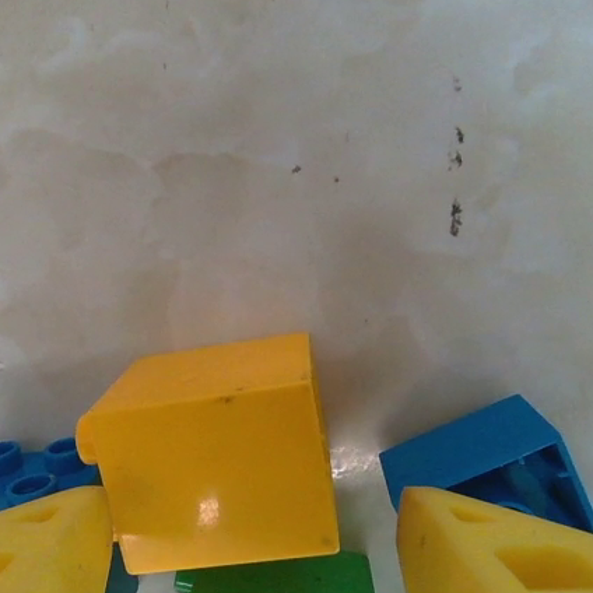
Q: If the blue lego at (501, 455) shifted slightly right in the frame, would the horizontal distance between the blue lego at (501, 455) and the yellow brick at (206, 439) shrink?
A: no
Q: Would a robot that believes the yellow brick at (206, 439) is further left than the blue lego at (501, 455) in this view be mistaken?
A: no
